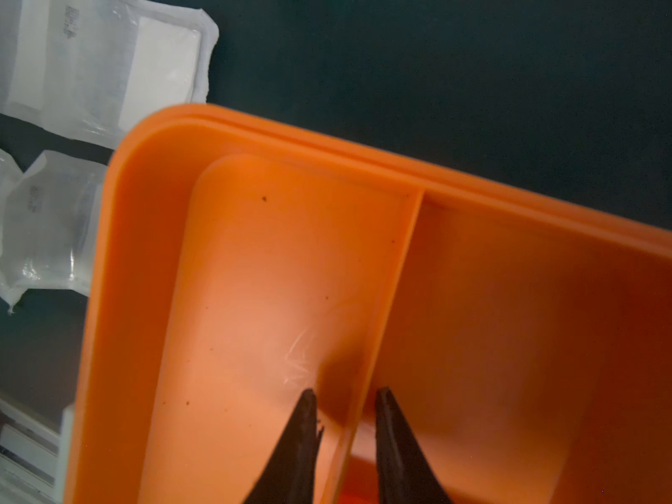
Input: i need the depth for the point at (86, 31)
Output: Around 20.2 cm.
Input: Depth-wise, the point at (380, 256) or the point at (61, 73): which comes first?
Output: The point at (380, 256), I think.
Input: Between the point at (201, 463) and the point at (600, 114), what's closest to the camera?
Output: The point at (201, 463), I think.
